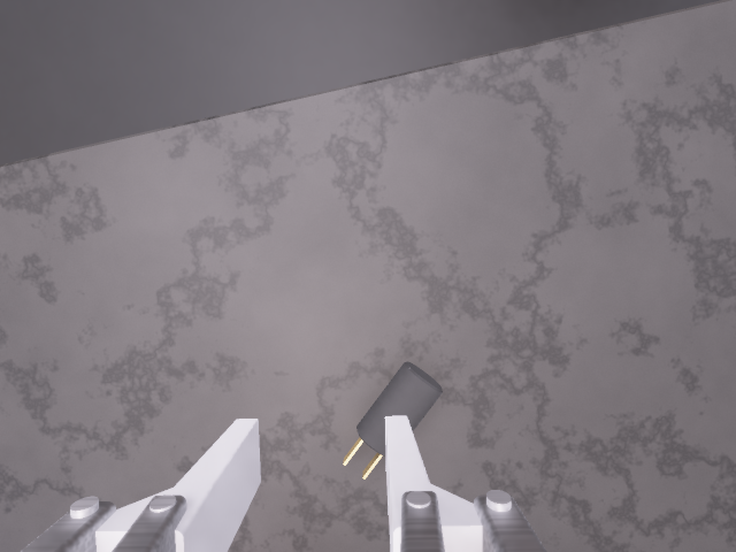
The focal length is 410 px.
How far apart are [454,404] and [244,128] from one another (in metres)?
0.188

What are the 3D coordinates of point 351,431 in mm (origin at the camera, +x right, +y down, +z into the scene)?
(-9, 87, 230)

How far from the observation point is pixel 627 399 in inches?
8.95

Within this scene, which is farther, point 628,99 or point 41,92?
point 41,92

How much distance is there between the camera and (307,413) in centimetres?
23.0

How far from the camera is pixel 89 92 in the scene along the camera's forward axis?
36.90 inches

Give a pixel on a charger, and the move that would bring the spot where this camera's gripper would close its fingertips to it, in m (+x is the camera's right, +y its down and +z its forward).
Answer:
[396,400], offset (0.028, 0.010, 0.084)

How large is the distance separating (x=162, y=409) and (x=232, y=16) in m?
0.970

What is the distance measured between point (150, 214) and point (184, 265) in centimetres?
3.3

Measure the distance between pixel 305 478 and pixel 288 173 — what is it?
170mm

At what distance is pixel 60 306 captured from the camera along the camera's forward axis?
0.747 feet

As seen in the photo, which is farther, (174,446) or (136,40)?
(136,40)

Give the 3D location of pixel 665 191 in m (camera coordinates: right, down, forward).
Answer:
(0.158, -0.045, 0.219)

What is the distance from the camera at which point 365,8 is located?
917mm

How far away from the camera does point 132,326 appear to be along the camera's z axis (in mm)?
228

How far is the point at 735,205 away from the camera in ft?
0.720

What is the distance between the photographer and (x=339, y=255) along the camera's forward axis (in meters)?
0.224
